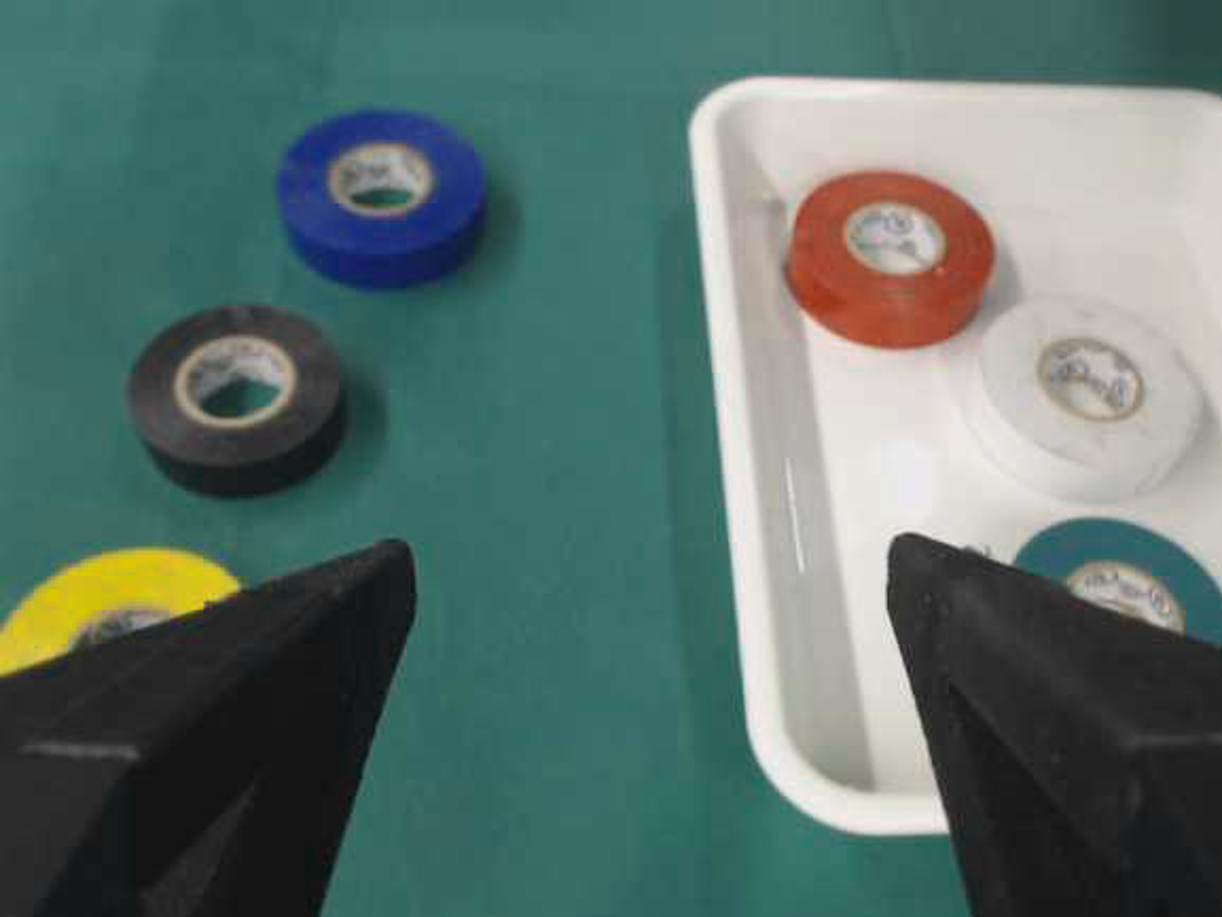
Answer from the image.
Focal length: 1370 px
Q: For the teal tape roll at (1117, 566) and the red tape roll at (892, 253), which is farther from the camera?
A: The red tape roll.
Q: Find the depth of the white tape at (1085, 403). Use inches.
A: About 18.5 in.
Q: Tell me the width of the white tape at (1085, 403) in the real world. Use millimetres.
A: About 73 mm.
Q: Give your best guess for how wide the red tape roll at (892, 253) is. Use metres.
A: About 0.069 m.
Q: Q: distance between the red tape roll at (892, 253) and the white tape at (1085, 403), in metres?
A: About 0.087 m.
